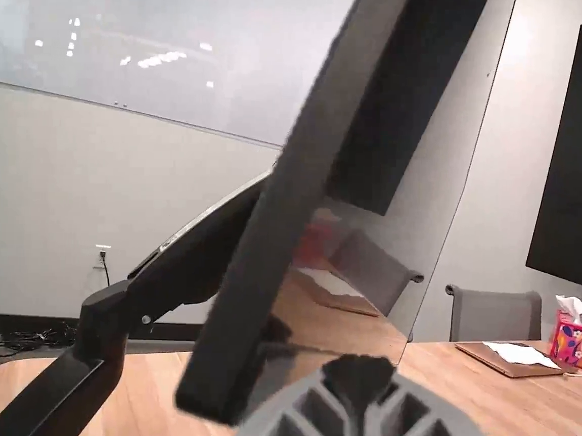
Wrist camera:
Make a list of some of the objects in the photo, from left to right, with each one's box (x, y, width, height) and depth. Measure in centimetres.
gray mesh chair: [445, 285, 97, 57], 154.0 cm
brown clipboard: [456, 342, 116, 36], 133.3 cm
white paper sign: [482, 342, 77, 27], 133.9 cm

